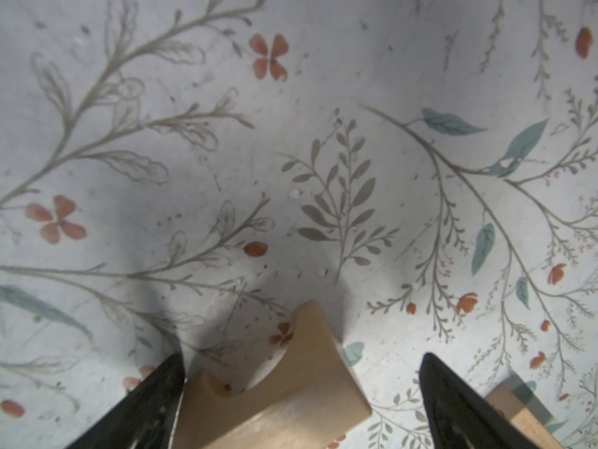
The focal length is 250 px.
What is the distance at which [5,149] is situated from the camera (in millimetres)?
67

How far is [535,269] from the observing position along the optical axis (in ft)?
0.41

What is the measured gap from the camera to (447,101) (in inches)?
3.46

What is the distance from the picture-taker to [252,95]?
7.5 centimetres

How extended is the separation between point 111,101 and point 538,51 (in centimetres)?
14.0

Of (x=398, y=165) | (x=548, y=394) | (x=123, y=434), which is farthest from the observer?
(x=548, y=394)

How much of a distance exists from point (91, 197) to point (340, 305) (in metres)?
0.09

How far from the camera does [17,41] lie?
6.1 cm

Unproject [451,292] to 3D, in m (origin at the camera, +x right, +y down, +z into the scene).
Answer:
(0.071, 0.029, 0.116)

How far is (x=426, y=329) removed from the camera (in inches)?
4.71

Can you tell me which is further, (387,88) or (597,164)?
(597,164)

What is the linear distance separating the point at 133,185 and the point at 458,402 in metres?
0.11

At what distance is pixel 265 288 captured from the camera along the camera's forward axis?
95mm

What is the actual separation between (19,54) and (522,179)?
0.17m

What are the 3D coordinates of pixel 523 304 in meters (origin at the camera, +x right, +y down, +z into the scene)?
(0.116, 0.039, 0.129)

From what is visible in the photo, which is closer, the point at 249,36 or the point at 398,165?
the point at 249,36

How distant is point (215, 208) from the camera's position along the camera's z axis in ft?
0.27
